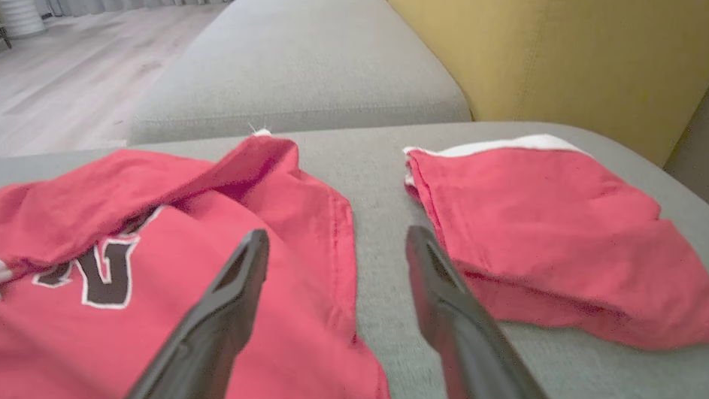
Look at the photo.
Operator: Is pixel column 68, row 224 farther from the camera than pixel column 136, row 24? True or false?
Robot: false
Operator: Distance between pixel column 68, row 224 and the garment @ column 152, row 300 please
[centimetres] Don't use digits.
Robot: ten centimetres
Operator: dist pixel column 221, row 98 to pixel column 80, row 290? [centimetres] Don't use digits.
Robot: forty-two centimetres
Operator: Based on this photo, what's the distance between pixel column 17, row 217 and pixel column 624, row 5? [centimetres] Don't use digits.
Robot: sixty-six centimetres
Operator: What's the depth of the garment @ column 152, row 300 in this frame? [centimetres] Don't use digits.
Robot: nineteen centimetres
